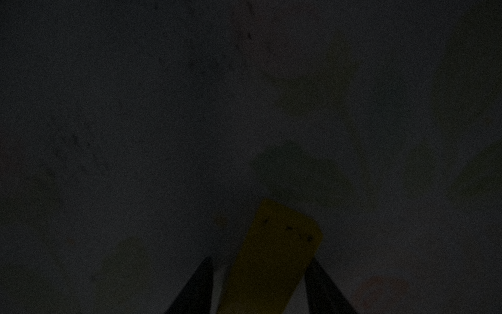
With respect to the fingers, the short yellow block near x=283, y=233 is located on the right.
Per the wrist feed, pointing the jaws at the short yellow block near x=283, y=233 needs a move up.
